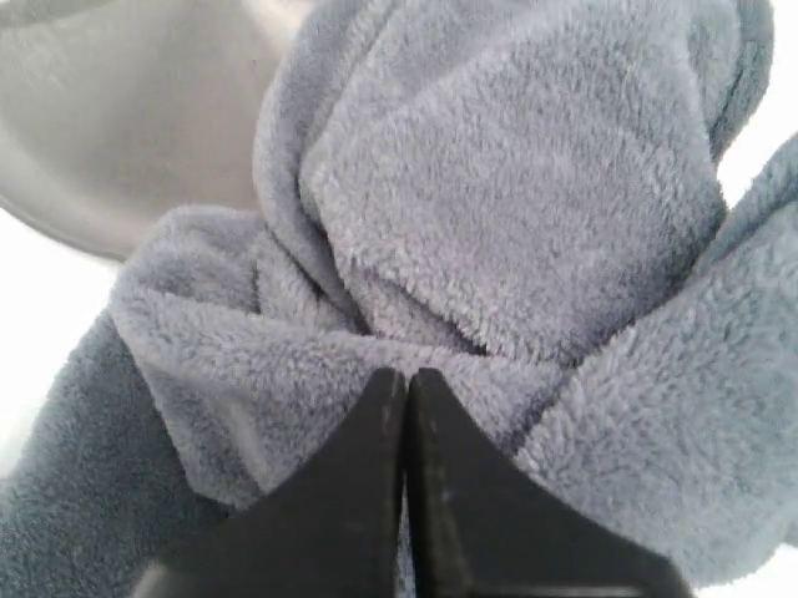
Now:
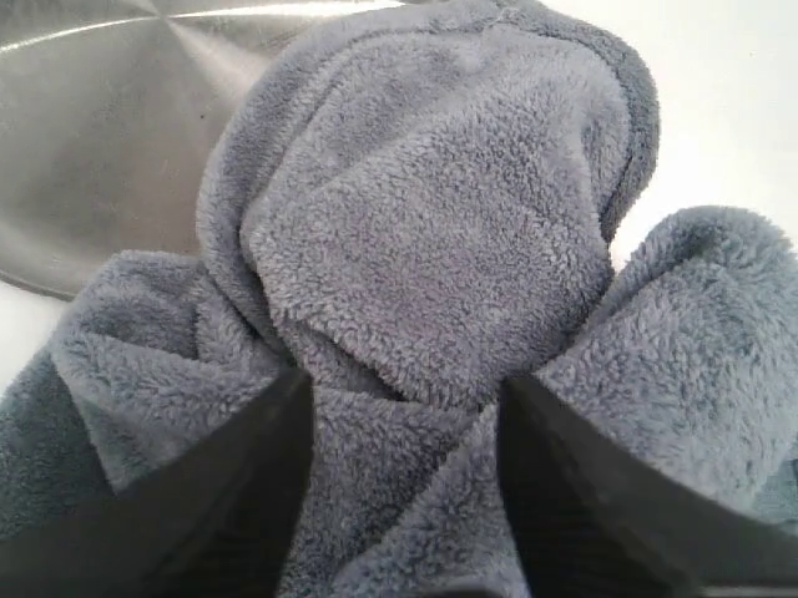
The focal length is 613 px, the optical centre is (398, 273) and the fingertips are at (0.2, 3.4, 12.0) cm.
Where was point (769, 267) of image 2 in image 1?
out of view
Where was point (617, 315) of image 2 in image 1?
[745, 247]
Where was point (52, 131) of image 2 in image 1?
[103, 87]
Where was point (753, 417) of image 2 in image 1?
out of view
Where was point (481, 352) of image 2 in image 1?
[574, 299]
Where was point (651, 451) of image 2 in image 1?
[791, 406]
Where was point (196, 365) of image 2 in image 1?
[260, 320]
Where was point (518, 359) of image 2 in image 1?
[616, 307]
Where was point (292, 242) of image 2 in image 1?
[357, 180]
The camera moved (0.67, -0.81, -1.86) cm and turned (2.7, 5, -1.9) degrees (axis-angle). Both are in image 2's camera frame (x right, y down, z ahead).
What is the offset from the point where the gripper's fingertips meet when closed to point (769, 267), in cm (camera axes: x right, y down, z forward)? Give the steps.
Match in image 1: out of view, so can't triangulate
Depth ≈ 14.7 cm
Right of the camera = (x - centre x) · depth / focal length = (769 - 398) · 14.7 / 613 = 8.9 cm
Down from the camera = (y - centre y) · depth / focal length = (267 - 273) · 14.7 / 613 = -0.1 cm
Offset = (right, down, depth) - fingertips = (8.9, -0.1, 14.7) - (0.2, 3.4, 12.0) = (8.7, -3.5, 2.7) cm
Between the fingers? no
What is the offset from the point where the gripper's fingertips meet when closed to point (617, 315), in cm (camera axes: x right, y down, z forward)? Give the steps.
Match in image 1: (745, 247)
Lens distortion: small
Without the rotation = (745, 247) rotated by (-2.7, -5, 1.9) degrees = (678, 287)
Disparity in x = 678 - 617 = 61 px
Pixels from centre = 678 - 398 = 280 px
Depth = (focal length · move right - pixels from centre · move ahead) / disparity = (613 · 0.67 - 280 · (-1.86)) / 61 = (410.71 - (-520.8)) / 61 = 931.51 / 61 = 15.3 cm
Right of the camera = (x - centre x) · depth / focal length = (617 - 398) · 15.3 / 613 = 5.5 cm
Down from the camera = (y - centre y) · depth / focal length = (315 - 273) · 15.3 / 613 = 1.0 cm
Offset = (right, down, depth) - fingertips = (5.5, 1.0, 15.3) - (0.2, 3.4, 12.0) = (5.3, -2.4, 3.3) cm
Between the fingers? no
